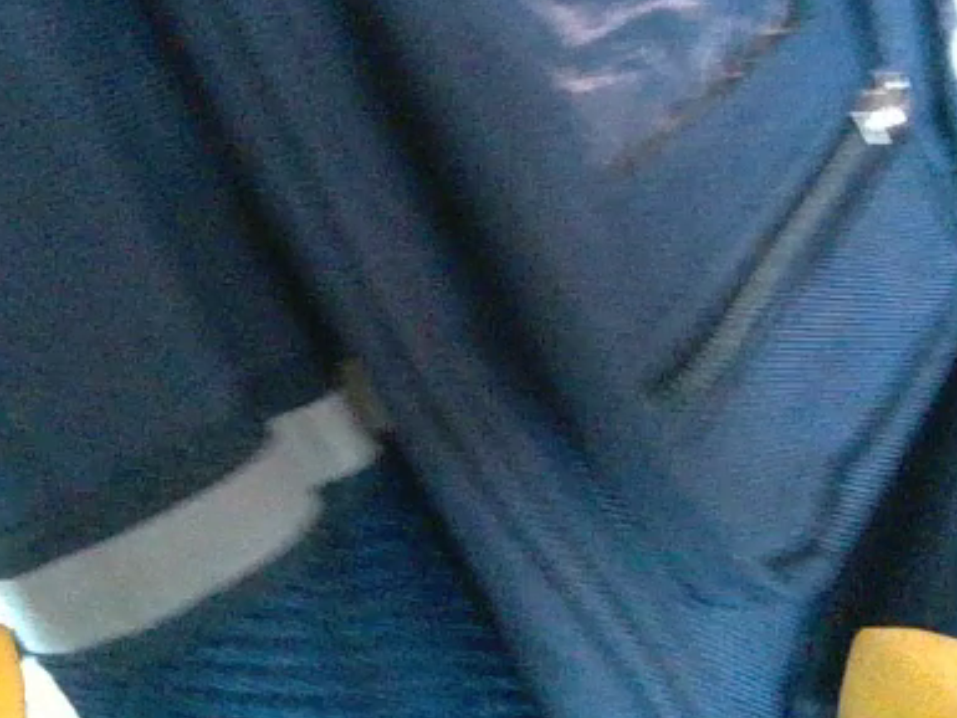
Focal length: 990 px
If I slice the image with a vertical cut through the gripper, which piece, right or left, would not contain the zip at (878, 120)?
left
If this photo were flipped horizontally, would the zip at (878, 120) appear on the left or right side of the gripper?
left
